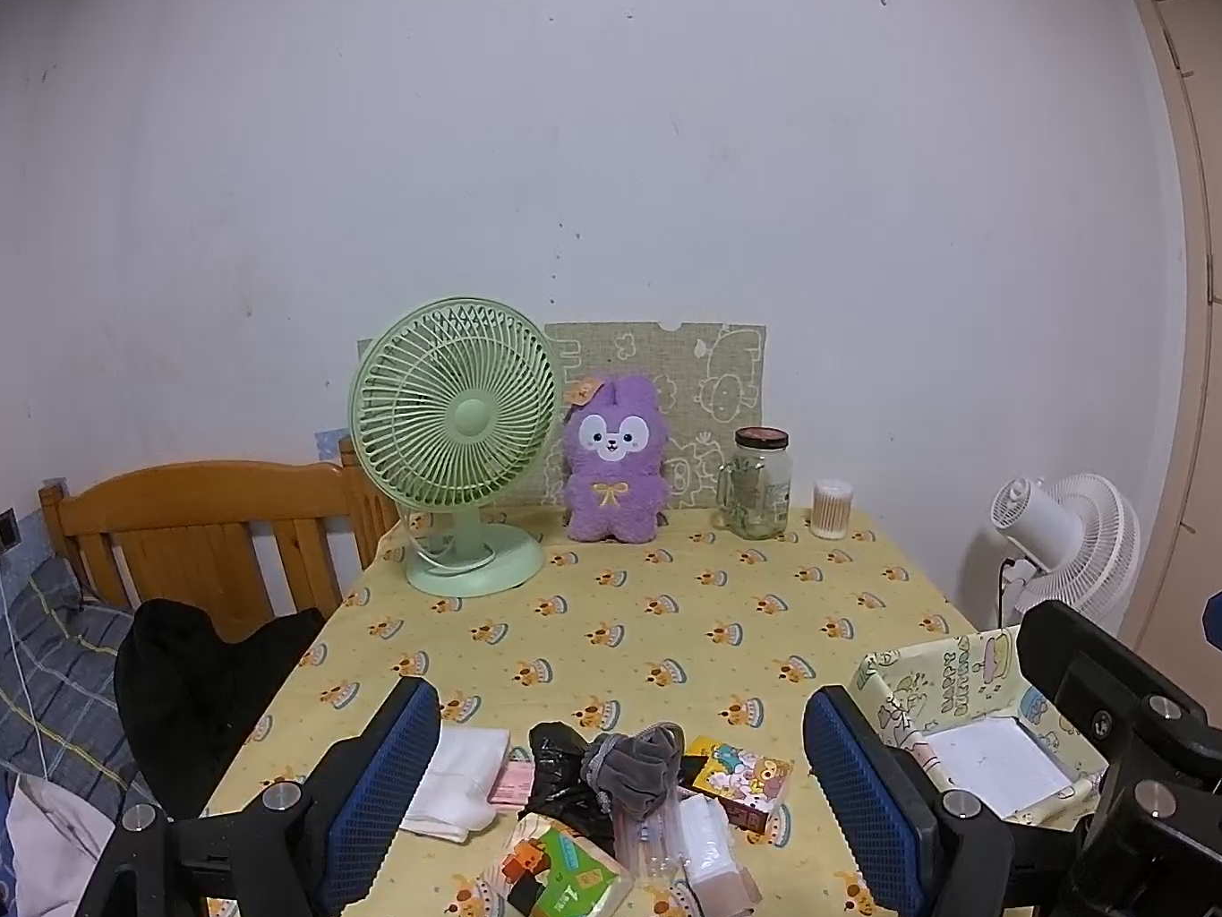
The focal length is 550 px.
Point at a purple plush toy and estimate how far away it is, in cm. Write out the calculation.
Position in the image: (616, 491)
Opposite edges: (613, 377), (619, 540)
Size in pixels = √((619 − 613)² + (540 − 377)²) = 163 px
Physical size ≈ 22.1 cm
Distance from the camera = focal length × physical size / size in pixels = 550 × 22.1 / 163 = 74.6 cm
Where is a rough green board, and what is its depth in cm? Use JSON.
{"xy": [705, 370], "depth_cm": 75.0}
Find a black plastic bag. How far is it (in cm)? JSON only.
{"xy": [557, 794], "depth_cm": 31.6}
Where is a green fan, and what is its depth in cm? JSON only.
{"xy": [452, 394], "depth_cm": 48.0}
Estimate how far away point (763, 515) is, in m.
0.72
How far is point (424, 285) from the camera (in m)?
0.68
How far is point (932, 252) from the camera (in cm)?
67.4
